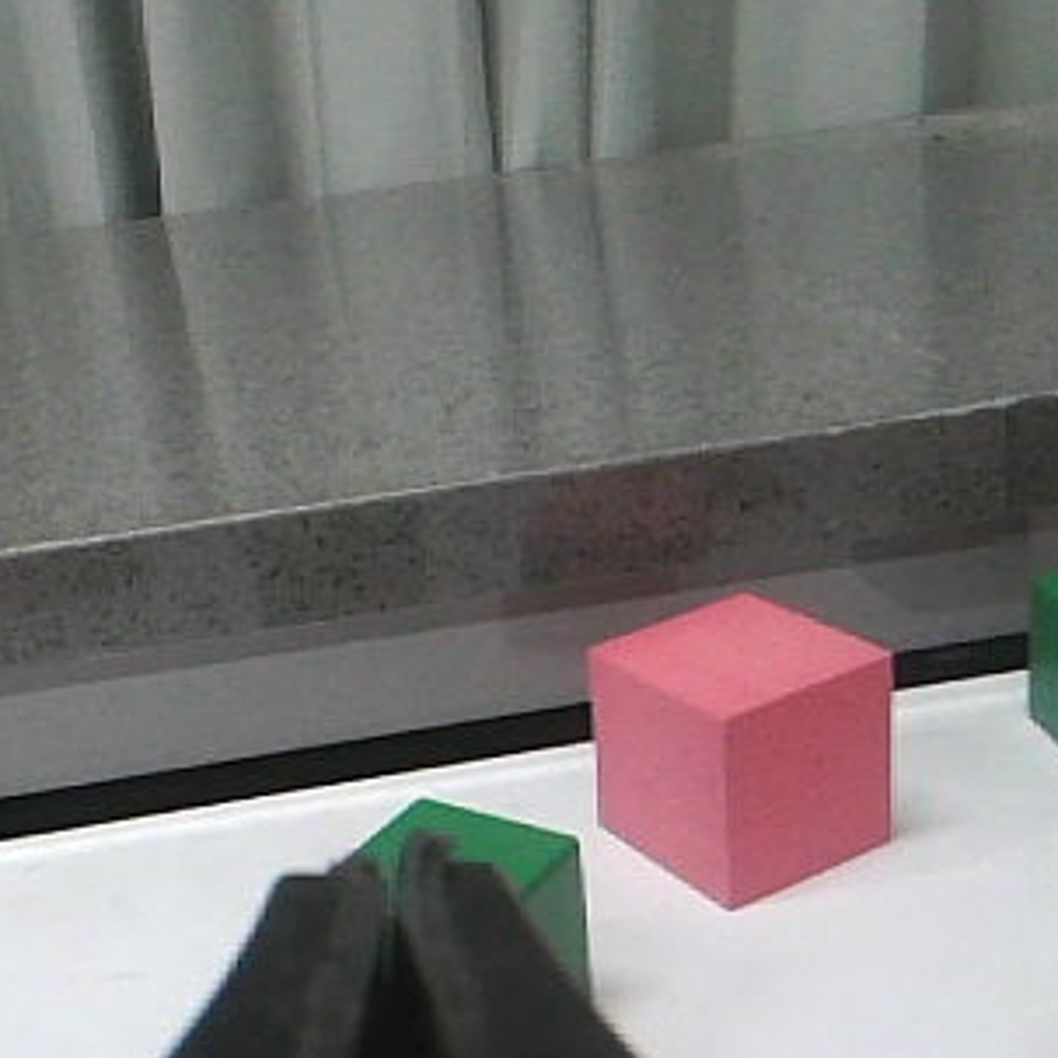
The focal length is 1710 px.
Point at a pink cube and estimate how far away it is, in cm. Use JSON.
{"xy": [741, 714], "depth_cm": 44.9}
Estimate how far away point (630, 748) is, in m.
0.489
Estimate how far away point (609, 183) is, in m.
1.021
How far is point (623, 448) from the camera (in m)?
0.539
